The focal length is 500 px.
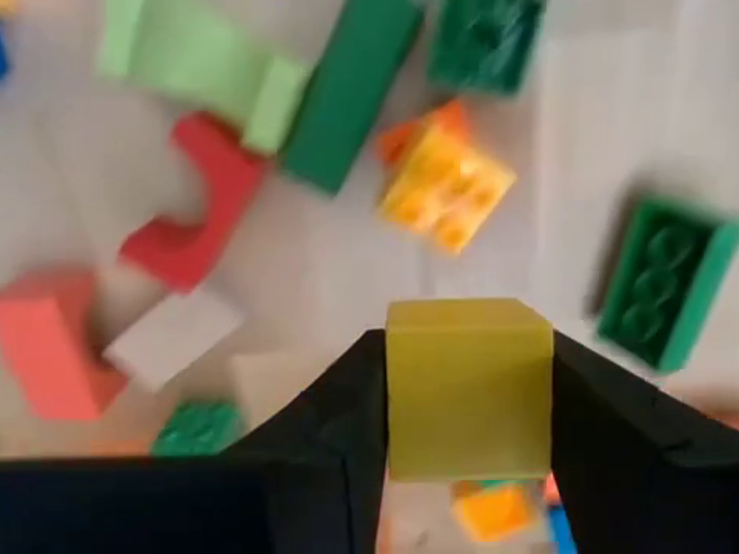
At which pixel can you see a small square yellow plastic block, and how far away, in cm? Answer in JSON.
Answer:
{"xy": [468, 383], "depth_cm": 8.9}

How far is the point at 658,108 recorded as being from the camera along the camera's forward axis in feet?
0.575

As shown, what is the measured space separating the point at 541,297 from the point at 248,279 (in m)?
0.128

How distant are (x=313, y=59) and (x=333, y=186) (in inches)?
1.84

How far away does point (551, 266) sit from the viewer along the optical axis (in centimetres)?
20.6

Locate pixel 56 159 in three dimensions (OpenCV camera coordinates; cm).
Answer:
(-12.7, -4.8, 21.3)

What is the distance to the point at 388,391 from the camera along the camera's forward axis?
3.56 inches

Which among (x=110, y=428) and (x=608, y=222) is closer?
(x=608, y=222)

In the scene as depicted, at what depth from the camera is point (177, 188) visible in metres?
0.212

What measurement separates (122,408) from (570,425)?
0.812ft

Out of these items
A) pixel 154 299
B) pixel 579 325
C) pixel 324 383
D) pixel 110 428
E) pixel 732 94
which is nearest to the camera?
pixel 324 383

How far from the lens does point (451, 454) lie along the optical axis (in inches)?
3.57

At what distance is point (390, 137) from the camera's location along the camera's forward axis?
0.173 m

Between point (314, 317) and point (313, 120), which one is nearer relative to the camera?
point (313, 120)

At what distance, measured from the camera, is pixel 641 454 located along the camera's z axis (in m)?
0.059

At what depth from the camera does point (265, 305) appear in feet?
0.755

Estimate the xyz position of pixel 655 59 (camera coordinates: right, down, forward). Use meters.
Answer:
(0.102, -0.078, 0.169)

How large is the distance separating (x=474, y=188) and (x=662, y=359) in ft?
0.336
